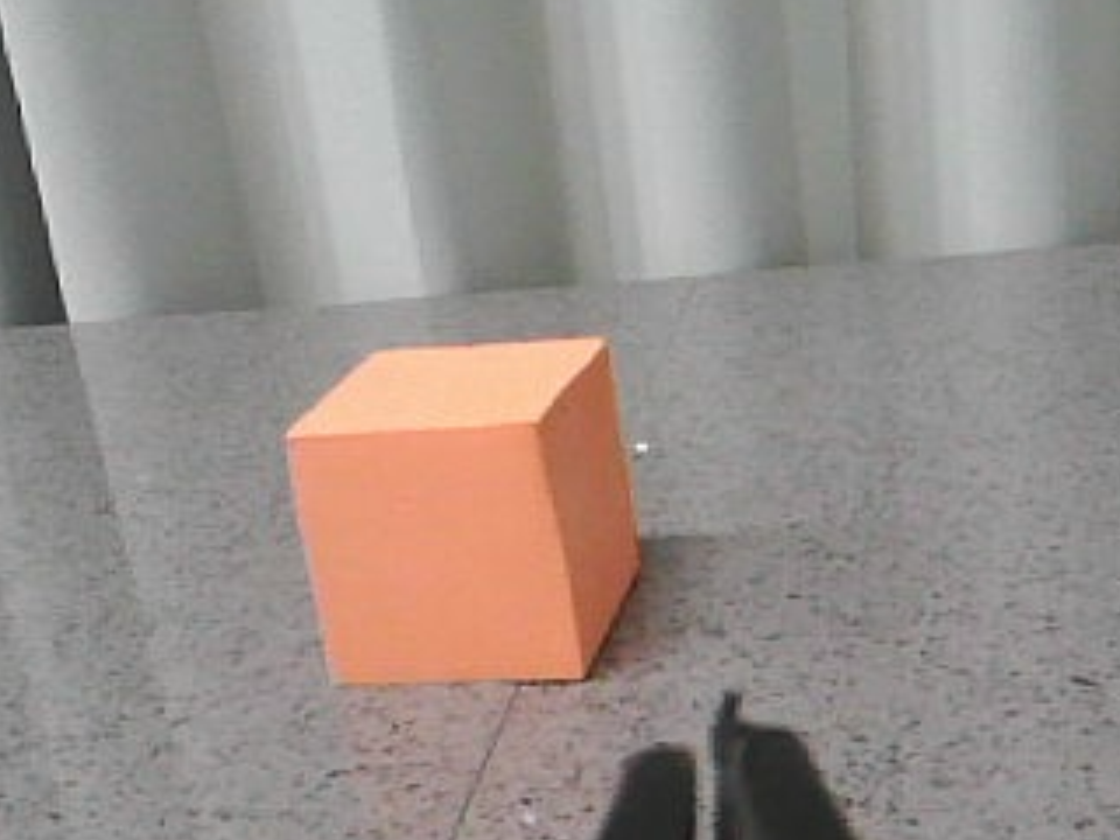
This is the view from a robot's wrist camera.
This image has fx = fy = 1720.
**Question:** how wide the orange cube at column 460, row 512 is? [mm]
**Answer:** 82 mm

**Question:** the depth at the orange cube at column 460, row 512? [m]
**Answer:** 0.376 m

